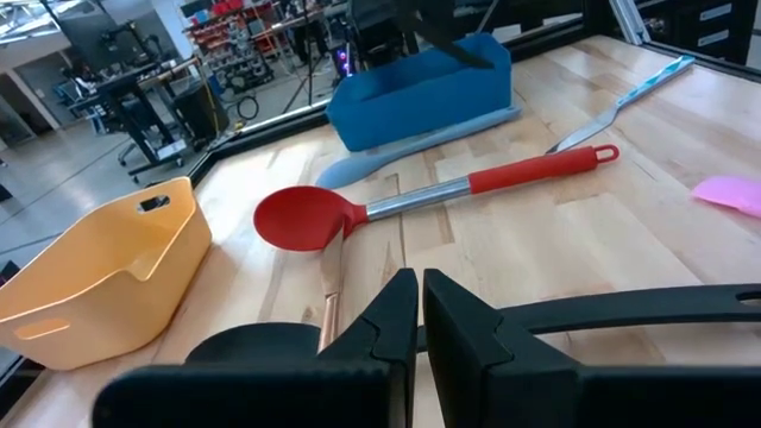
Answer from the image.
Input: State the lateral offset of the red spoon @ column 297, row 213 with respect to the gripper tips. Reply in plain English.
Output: I need to move sideways to line up with the red spoon @ column 297, row 213, and the move is 9.6 cm to the left.
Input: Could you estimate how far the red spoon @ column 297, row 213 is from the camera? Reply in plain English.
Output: From the viewpoint of this photo, the red spoon @ column 297, row 213 is 37.9 cm away.
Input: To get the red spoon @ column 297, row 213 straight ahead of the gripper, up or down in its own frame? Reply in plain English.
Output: In the end effector's frame, the vertical direction toward the red spoon @ column 297, row 213 is down.
